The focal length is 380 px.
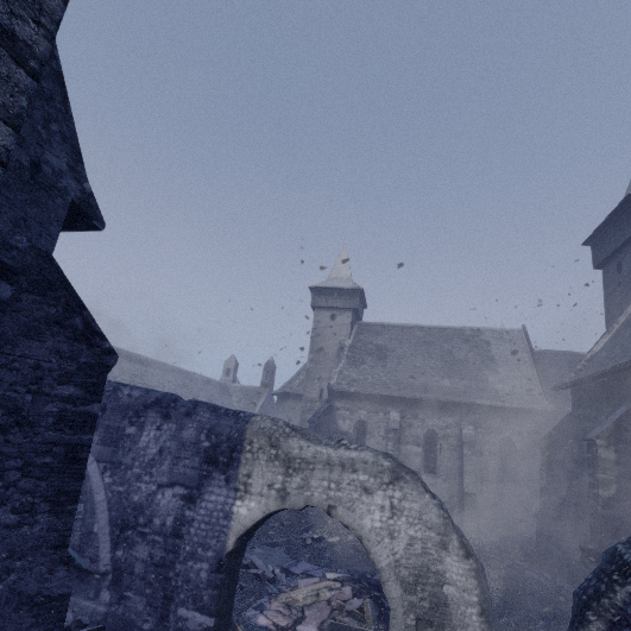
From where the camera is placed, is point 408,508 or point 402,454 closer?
point 408,508

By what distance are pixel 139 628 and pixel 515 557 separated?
47.4 ft

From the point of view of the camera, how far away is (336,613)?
856cm

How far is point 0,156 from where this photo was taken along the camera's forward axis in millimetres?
2558

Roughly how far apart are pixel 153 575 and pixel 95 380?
412cm

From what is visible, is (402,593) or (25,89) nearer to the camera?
(25,89)

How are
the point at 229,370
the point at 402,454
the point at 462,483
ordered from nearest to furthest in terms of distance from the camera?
the point at 462,483, the point at 402,454, the point at 229,370

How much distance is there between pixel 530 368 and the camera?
24798 mm

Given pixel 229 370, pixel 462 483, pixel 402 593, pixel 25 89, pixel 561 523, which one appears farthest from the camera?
pixel 229 370

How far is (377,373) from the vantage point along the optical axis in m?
26.0

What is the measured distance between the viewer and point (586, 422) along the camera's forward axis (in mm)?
13755

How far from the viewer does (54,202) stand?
219 inches

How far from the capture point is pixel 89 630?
641 cm

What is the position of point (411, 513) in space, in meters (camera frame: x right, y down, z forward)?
(1.51, 3.12, 5.89)

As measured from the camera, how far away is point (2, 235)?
4907mm

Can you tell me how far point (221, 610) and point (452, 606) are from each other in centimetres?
388

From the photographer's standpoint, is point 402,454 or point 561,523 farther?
point 402,454

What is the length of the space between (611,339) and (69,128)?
1803cm

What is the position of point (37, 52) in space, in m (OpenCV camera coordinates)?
(-1.99, -1.87, 2.77)

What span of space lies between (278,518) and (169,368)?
1007 inches

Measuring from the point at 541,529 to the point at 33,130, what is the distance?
18918 mm

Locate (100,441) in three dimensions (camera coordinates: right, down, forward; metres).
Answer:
(-4.55, 2.68, 8.05)

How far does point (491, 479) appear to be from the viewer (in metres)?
21.8
